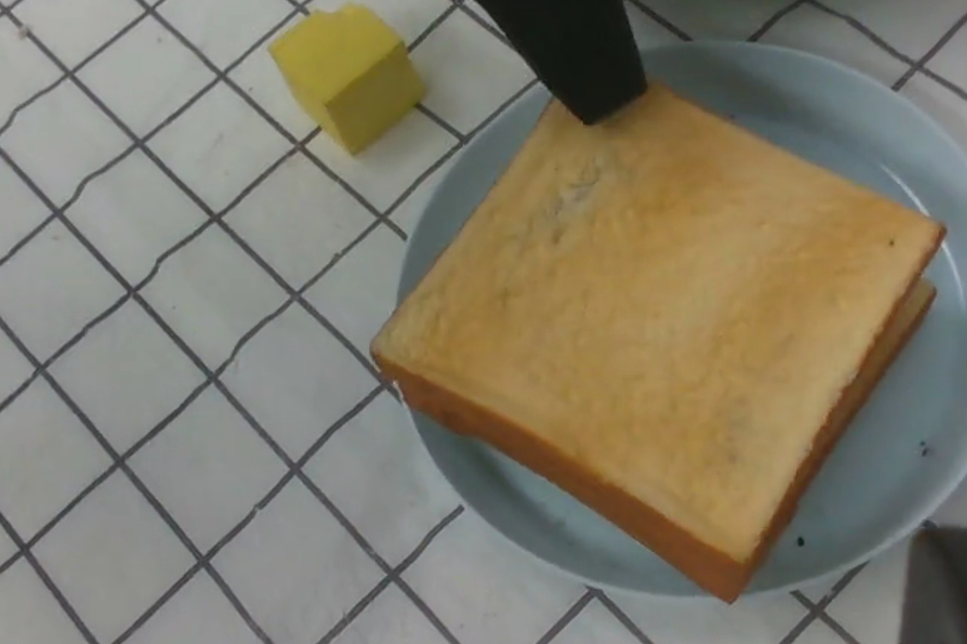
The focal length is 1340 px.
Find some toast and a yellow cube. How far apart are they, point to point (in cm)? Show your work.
Toast: at (654, 321), depth ≈ 39.4 cm
Yellow cube: at (344, 61), depth ≈ 45.8 cm
Difference across the image ≈ 13.1 cm
Depth difference = 45.8 − 39.4 = 6.4 cm
Straight-line distance = √(difference across the image² + depth difference²) = √(13.1² + 6.4²) = 14.6 cm
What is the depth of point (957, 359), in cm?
39.9
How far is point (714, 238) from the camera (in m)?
0.397
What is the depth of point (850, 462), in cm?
39.4
